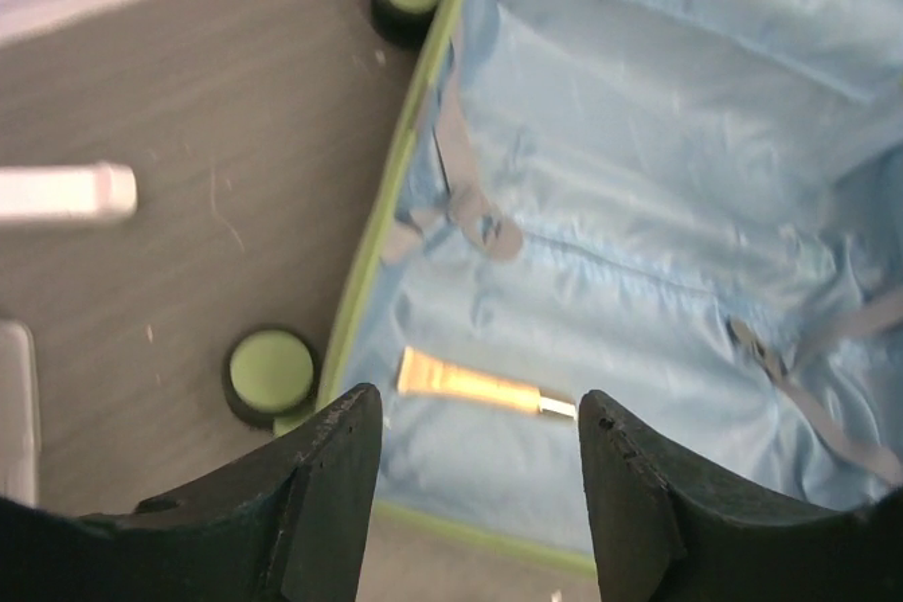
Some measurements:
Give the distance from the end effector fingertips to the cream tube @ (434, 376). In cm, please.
24.2 cm.

